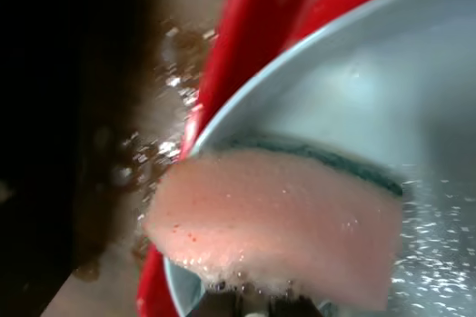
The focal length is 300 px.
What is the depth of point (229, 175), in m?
0.075
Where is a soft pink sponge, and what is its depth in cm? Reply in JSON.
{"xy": [263, 220], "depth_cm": 7.1}
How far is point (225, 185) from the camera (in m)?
0.074
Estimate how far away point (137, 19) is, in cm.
8.6
